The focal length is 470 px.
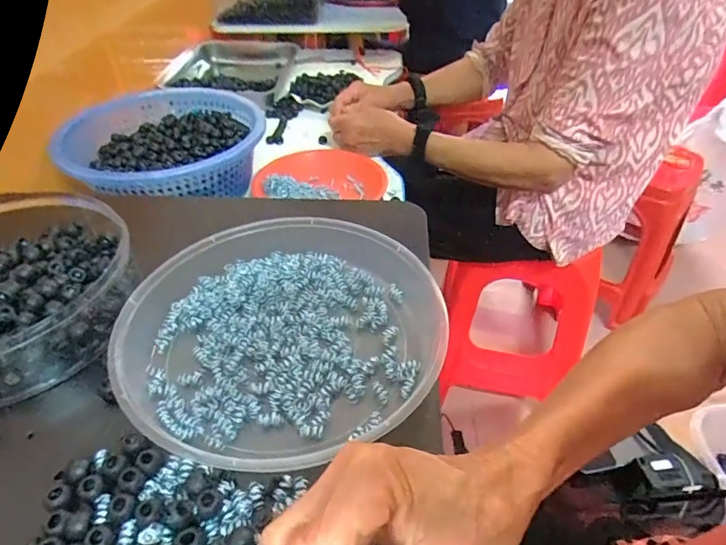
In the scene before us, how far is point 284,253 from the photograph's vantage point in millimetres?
436

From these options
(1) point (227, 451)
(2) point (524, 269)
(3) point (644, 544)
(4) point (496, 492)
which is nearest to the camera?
(4) point (496, 492)

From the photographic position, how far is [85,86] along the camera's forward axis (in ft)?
2.855

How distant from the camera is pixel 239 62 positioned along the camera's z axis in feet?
3.895

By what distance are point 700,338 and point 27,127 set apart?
3.524 feet

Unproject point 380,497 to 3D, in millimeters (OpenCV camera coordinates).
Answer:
(7, 93, 197)

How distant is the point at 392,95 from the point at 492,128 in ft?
0.639

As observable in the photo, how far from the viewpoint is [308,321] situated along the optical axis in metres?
0.377

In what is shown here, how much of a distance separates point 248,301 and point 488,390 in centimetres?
92.3

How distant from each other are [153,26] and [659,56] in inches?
40.23

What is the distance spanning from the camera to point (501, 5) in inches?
57.20

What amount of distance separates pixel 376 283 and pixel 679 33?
1.681 feet

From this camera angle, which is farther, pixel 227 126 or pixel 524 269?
pixel 524 269

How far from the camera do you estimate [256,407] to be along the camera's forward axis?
0.320m

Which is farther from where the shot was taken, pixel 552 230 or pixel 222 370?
pixel 552 230

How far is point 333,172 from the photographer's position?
75.2 cm

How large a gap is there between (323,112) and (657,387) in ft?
2.636

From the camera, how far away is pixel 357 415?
0.319 m

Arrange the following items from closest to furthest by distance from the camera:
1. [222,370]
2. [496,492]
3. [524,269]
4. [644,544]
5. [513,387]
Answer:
[496,492] → [222,370] → [644,544] → [524,269] → [513,387]

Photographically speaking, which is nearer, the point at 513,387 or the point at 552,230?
the point at 552,230

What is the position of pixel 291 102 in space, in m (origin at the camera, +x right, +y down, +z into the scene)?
(-0.147, -0.348, 0.973)

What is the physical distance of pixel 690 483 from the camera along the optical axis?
0.636m

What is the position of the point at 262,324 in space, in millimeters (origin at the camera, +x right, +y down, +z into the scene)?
(-79, 41, 375)
